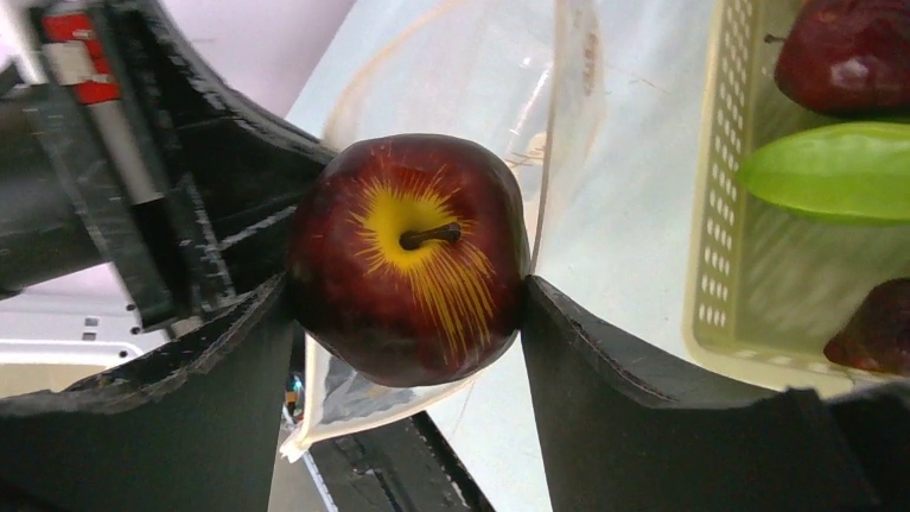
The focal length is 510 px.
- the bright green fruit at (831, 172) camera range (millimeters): 252
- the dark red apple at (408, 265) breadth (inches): 2.5
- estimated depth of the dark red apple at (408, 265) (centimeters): 12.6
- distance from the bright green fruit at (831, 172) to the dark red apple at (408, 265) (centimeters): 24.8
